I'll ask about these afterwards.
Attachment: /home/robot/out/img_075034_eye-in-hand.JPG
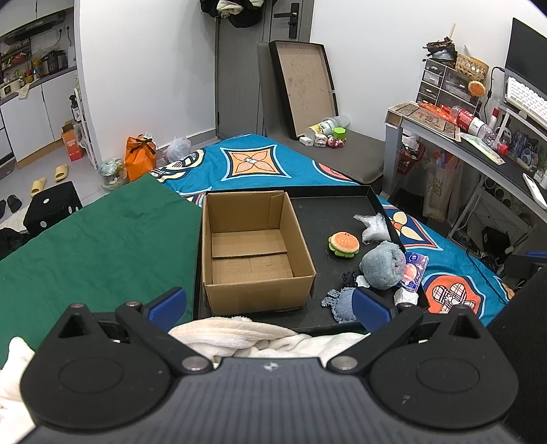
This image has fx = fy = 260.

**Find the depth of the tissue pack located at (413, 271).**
Roughly 399 millimeters

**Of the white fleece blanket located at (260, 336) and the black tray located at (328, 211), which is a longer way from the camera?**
The black tray

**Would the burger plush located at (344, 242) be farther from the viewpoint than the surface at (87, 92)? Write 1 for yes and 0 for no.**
0

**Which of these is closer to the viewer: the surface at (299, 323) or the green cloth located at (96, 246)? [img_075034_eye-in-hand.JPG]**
The surface at (299, 323)

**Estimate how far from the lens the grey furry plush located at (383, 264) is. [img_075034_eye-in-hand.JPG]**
Roughly 384 millimeters

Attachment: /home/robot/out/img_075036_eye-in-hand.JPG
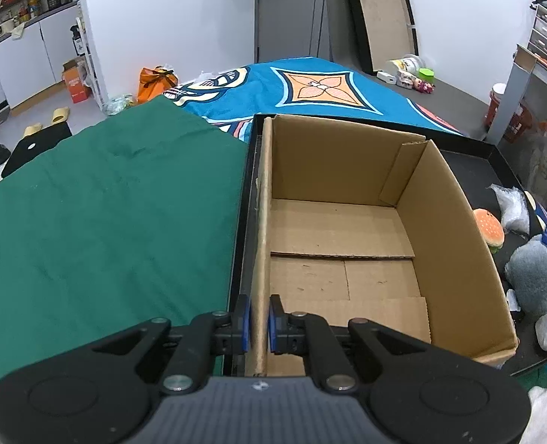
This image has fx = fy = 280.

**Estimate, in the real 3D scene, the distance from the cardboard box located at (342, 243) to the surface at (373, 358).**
Roughly 173 millimeters

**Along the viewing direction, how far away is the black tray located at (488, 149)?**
Roughly 347 millimeters

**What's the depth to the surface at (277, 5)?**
Roughly 1110 millimeters

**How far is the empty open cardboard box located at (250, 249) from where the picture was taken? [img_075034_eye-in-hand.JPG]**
Roughly 462 millimeters

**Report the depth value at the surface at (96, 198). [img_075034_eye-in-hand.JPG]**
Roughly 1206 millimeters

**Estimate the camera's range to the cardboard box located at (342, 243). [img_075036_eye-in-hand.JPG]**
Roughly 238 millimeters

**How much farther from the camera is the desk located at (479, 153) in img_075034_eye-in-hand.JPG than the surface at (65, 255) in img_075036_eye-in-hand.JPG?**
184 millimeters

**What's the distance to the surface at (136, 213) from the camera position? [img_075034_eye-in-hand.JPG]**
Roughly 538 millimeters

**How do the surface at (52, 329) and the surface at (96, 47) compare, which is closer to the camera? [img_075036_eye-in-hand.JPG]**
The surface at (52, 329)

